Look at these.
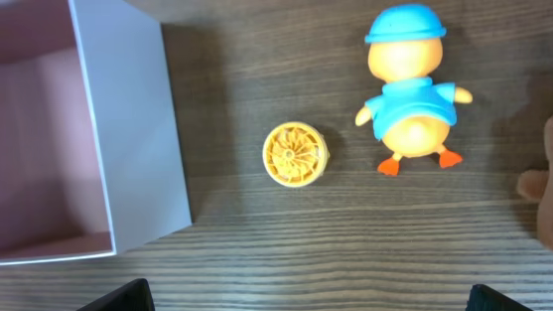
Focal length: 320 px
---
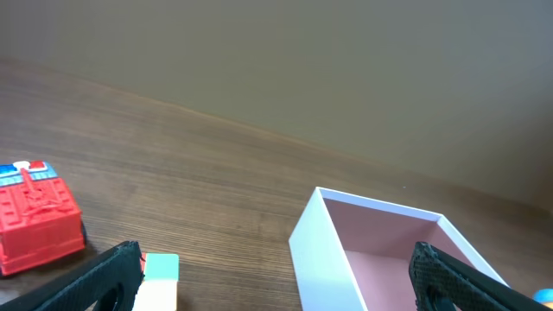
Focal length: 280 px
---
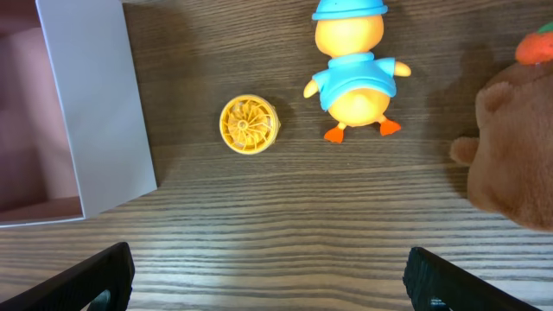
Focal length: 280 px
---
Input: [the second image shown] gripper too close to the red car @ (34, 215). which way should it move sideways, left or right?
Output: right
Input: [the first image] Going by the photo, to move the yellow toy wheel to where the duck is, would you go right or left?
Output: right
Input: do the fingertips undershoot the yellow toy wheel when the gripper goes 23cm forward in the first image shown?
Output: no
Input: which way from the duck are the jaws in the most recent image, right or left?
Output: left
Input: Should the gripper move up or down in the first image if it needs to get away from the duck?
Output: down
